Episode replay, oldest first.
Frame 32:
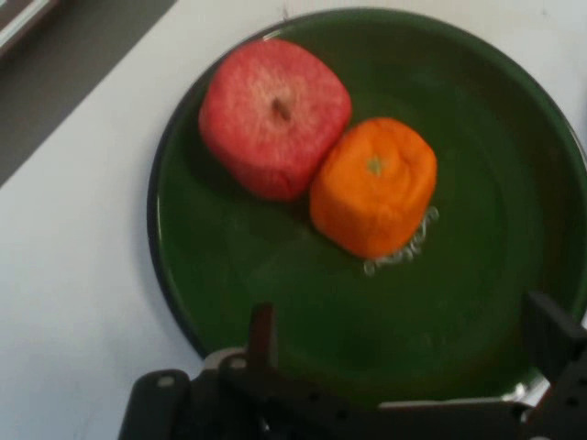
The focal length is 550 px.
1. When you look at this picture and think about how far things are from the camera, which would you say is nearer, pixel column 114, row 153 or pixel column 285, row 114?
pixel column 285, row 114
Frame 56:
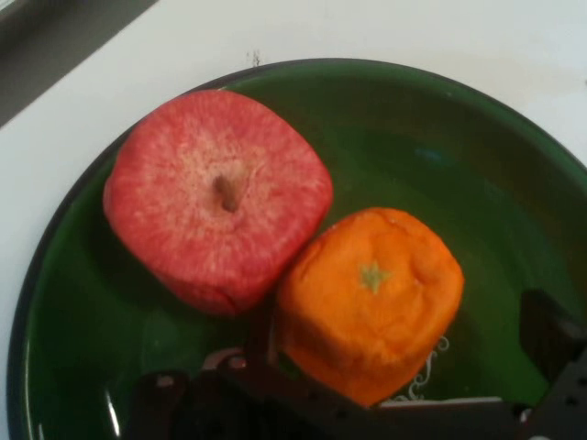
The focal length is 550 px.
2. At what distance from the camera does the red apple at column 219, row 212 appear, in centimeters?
about 17.0cm
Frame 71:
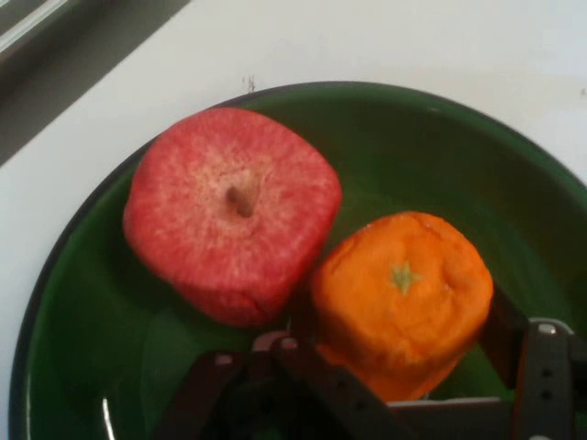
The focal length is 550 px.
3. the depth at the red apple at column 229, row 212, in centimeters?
about 17.8cm
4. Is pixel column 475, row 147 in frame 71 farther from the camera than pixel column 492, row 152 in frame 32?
no
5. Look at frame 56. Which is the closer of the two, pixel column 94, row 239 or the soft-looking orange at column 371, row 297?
the soft-looking orange at column 371, row 297
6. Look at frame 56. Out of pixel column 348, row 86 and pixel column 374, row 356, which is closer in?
pixel column 374, row 356
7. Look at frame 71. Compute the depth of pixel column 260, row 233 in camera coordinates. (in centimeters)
about 17.5cm
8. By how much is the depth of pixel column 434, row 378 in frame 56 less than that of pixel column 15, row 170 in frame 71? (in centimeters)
3.5cm
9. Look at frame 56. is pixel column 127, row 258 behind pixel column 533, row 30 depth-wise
no
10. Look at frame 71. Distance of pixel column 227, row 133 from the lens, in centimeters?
about 18.9cm
